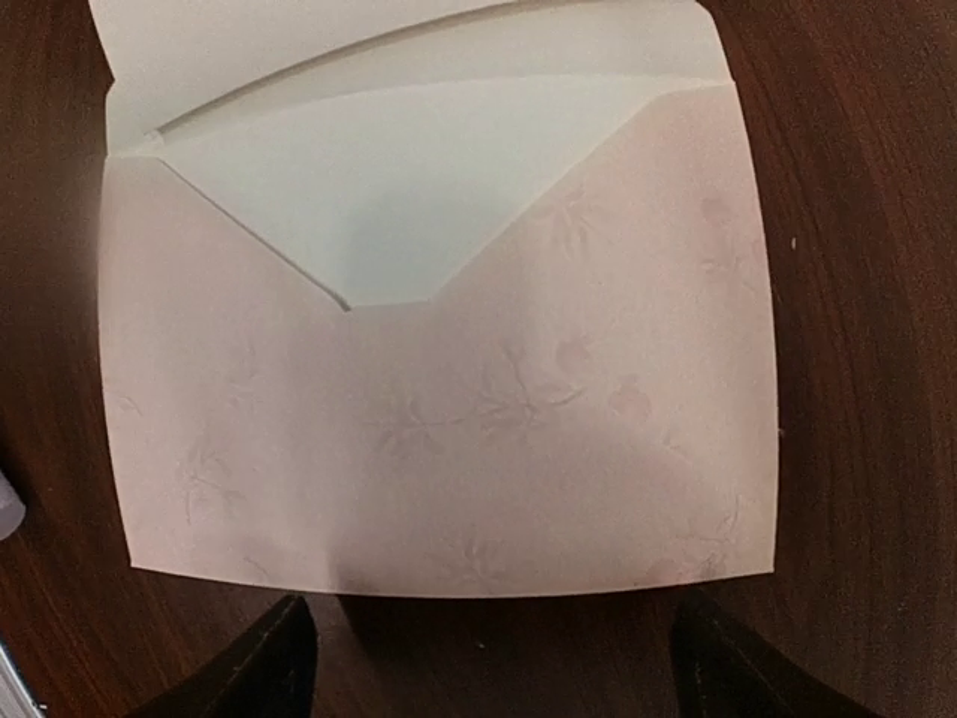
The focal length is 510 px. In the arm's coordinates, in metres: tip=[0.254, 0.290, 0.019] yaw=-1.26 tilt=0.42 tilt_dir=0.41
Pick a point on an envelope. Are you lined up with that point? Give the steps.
Envelope: at (437, 332)
Where the gripper would land: (495, 605)
Error right in the image: about -0.010 m
Error up in the image: about 0.059 m
Image right, in the arm's axes = (cos(yaw), sin(yaw)) = (cos(-1.26), sin(-1.26)) = (0.306, -0.952)
Image up, in the arm's axes = (-sin(yaw), cos(yaw)) = (0.952, 0.306)
Move = error right * image right + error up * image up = -0.010 * (0.306, -0.952) + 0.059 * (0.952, 0.306) = (0.053, 0.028) m
Target = tip + move = (0.254, 0.290) + (0.053, 0.028) = (0.307, 0.318) m
Distance to move = sqrt(0.053^2 + 0.028^2) = 0.060 m
Lined up (within 0.02 m)? 0.060 >= 0.02, so no
